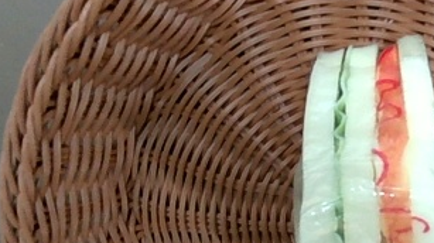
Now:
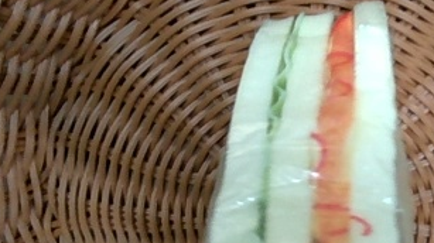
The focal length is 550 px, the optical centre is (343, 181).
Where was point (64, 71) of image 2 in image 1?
[148, 97]
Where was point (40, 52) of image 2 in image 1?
[131, 83]
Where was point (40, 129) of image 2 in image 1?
[128, 146]
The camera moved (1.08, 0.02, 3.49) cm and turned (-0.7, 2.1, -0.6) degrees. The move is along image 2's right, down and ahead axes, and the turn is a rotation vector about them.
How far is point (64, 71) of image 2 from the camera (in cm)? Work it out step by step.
Match in image 1: (148, 97)
Lens distortion: small
With the camera's turn undone = (148, 97) rotated by (0.7, -2.1, 0.6) degrees = (126, 87)
Disparity in x = 126 - 64 = 62 px
Pixels from centre = 126 - 343 = -217 px
Depth = (focal length * move right - pixels from centre * move ahead) / disparity = (550 * 1.08 - (-217) * 3.49) / 62 = (594 - (-757.33)) / 62 = 1351.33 / 62 = 21.8 cm
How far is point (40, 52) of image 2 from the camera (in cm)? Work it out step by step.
Match in image 1: (131, 83)
Lens distortion: small
With the camera's turn undone = (131, 83) rotated by (0.7, -2.1, 0.6) degrees = (108, 72)
Disparity in x = 108 - 40 = 68 px
Pixels from centre = 108 - 343 = -235 px
Depth = (focal length * move right - pixels from centre * move ahead) / disparity = (550 * 1.08 - (-235) * 3.49) / 68 = (594 - (-820.15)) / 68 = 1414.15 / 68 = 20.8 cm
